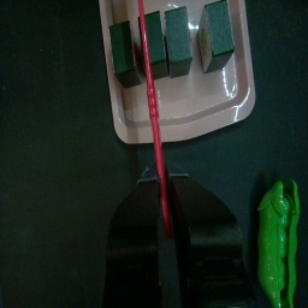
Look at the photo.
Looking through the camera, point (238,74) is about 19.5 cm away.
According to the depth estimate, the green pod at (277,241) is 17.2 cm from the camera.
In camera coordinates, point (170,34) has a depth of 16.7 cm.
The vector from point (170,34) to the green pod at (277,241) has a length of 17.2 cm.
